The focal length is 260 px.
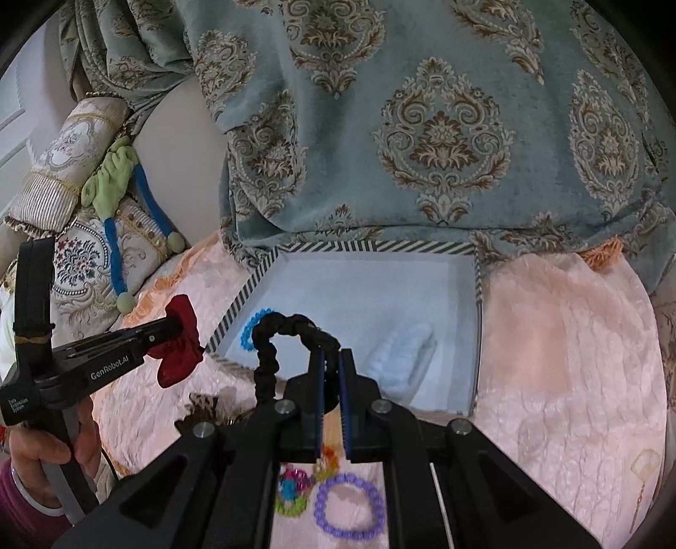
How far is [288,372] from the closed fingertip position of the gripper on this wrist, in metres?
0.187

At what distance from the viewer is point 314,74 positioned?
0.295 meters

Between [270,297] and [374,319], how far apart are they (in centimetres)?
17.4

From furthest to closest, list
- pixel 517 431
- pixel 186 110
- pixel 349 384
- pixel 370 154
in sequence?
pixel 186 110
pixel 370 154
pixel 517 431
pixel 349 384

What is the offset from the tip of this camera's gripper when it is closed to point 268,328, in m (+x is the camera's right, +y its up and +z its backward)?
(-0.035, 0.013, -0.016)

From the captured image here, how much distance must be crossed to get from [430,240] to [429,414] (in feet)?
0.754

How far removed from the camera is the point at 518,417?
17.2 centimetres

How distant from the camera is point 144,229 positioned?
0.714 metres

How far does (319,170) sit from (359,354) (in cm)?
30.1

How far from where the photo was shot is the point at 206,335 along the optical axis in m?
0.395

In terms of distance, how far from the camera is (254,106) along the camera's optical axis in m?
0.373

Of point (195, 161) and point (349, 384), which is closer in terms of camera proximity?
point (349, 384)

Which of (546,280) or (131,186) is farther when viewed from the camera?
(131,186)

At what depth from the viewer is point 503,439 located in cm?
16.4

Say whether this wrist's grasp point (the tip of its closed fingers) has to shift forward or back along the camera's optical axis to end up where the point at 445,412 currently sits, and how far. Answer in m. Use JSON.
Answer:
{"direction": "forward", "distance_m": 0.051}

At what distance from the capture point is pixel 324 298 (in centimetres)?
36.7

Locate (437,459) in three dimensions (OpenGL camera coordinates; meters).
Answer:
(0.034, -0.053, -0.063)

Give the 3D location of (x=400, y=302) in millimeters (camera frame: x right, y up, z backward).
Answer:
(94, -17, -320)

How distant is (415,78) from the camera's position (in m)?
0.276

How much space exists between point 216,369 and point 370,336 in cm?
21.9

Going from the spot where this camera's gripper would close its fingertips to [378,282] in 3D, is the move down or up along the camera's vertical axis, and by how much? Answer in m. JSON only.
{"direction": "up", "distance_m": 0.045}

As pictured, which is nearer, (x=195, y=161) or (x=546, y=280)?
(x=546, y=280)

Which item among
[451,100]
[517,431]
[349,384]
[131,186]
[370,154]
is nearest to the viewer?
[349,384]

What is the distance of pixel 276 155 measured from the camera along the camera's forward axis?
17.61 inches

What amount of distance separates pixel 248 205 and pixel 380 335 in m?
0.368

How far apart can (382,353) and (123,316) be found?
0.726 meters

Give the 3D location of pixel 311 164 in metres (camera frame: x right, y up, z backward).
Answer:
(-0.025, 0.206, -0.397)
